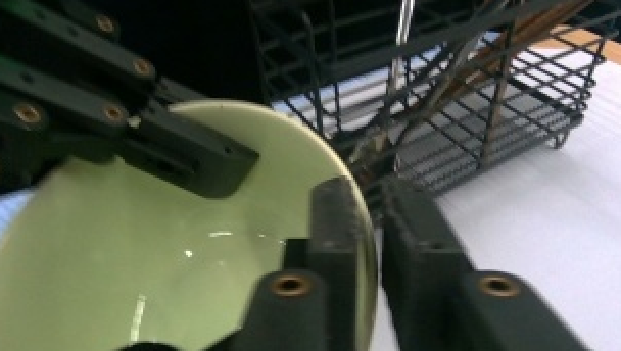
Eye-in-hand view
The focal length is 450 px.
1. Is the point at [287, 349] nearer to the camera than the point at [517, 194], or the other way round?
A. the point at [517, 194]
B. the point at [287, 349]
B
2. Can you measure the point at [517, 194] to the point at [211, 219]?
A. 10.0cm
B. 20.9cm
B
3. What's the distance from my viewpoint to the point at [92, 149]?
A. 13.8cm
B. 6.5cm
A
4. In terms of distance to the camera, which is greater: the point at [45, 237] or the point at [211, 219]?
A. the point at [45, 237]
B. the point at [211, 219]
B
5. distance from the point at [287, 349] to the point at [76, 274]?
A. 1.4cm
B. 2.9cm
C. 6.2cm
D. 13.2cm
D
6. what depth is the point at [123, 282] at
A. 17.1cm
B. 30.5cm
A
7. how far away is the point at [92, 149] from the point at [45, 237]
A. 6.9cm
B. 3.6cm
B
